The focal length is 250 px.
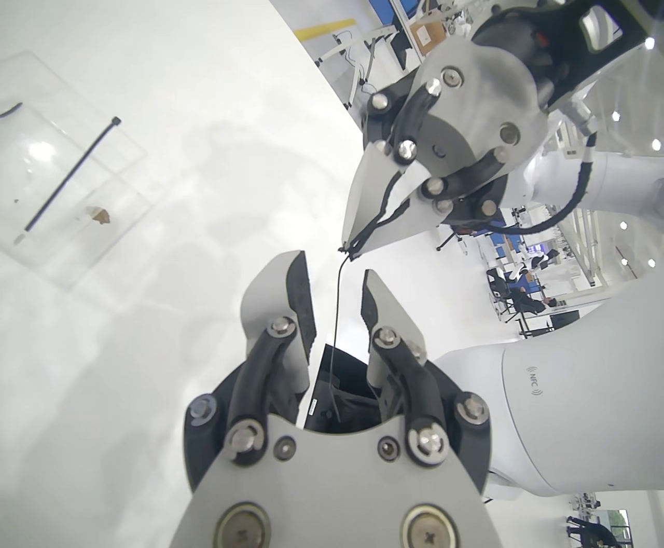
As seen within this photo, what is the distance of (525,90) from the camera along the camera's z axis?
0.11m

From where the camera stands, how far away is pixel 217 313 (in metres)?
0.21

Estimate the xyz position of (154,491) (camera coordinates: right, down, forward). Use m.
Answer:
(-0.115, 0.136, 0.144)

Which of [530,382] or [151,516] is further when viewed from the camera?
[530,382]

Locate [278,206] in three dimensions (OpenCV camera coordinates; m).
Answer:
(-0.075, -0.088, 0.317)

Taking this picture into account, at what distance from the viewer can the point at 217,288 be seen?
22.1 cm

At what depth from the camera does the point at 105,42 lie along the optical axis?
0.656 feet

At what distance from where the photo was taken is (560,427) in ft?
0.90

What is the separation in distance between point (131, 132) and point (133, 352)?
184 millimetres

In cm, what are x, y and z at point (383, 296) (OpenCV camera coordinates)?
(2.0, 0.9, 10.8)

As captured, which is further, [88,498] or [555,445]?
[555,445]

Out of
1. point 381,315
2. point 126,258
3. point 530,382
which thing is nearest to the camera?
point 381,315

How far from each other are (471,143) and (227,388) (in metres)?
0.14

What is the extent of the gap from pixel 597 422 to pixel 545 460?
0.08 meters

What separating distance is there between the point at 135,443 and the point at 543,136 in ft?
0.93

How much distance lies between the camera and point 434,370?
0.08m

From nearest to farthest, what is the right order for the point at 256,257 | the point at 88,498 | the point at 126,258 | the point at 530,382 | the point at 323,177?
the point at 88,498 < the point at 126,258 < the point at 256,257 < the point at 530,382 < the point at 323,177

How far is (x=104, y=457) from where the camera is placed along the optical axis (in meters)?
0.13

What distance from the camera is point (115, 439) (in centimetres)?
13.9

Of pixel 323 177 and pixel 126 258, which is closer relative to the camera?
pixel 126 258

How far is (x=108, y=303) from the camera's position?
0.517ft

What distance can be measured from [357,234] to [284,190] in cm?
26.0

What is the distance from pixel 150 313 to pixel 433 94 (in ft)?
0.71
